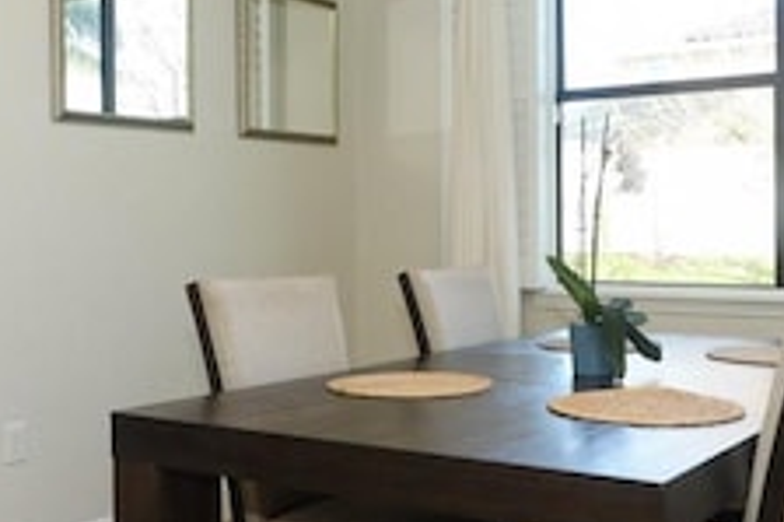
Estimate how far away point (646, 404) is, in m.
1.966
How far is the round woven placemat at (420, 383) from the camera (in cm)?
228.1
